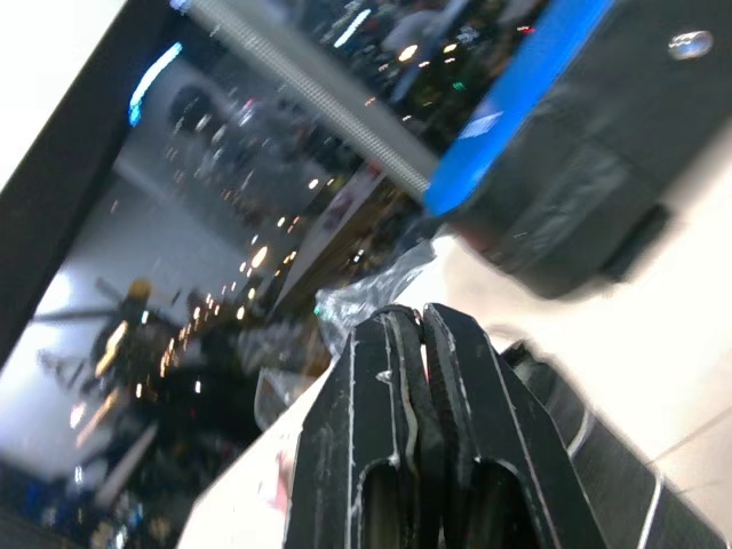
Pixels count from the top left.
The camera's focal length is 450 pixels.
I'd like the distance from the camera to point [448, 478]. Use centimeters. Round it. 6
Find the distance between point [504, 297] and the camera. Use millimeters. 385
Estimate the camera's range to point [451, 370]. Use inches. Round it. 3
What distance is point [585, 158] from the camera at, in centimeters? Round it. 26
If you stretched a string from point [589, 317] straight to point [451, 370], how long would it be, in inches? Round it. 10
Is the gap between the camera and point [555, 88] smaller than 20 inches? Yes.
